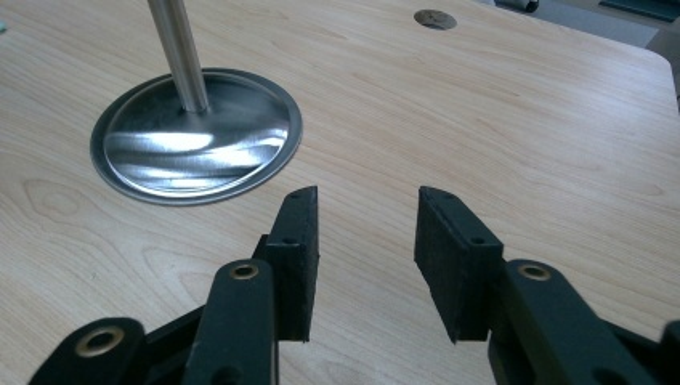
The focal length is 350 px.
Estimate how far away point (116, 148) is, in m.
0.232
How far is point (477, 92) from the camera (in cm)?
31.3
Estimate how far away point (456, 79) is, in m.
0.323
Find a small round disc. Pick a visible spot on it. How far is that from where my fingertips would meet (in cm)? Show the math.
Where the fingertips would meet: pixel (366, 219), depth ≈ 11.2 cm
Small round disc: pixel (175, 156), depth ≈ 22.9 cm
Forward = object depth - fingertip depth = 22.9 - 11.2 = 11.7 cm
Right of the fingertips ≈ -11.7 cm
Down from the fingertips ≈ -3.3 cm
Distance = sqrt(forward^2 + right^2 + down^2) = sqrt(11.7^2 + (-11.7)^2 + (-3.3)^2) = 16.9 cm
